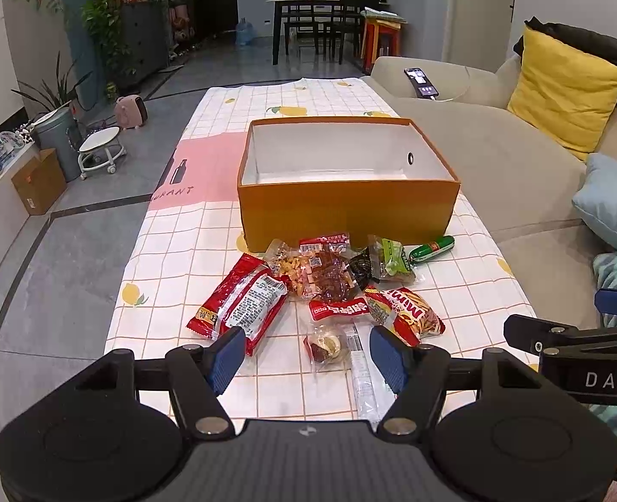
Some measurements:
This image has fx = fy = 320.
<question>From where this photo was taken, how far away is the spot at [79, 112]?</question>
<answer>2011 millimetres</answer>
<question>Guess how far the spot at [187, 359] is from the lens.</question>
<answer>90 millimetres</answer>
<question>What's the distance to the spot at [484, 43] from the camera position?</question>
<answer>2086 millimetres</answer>
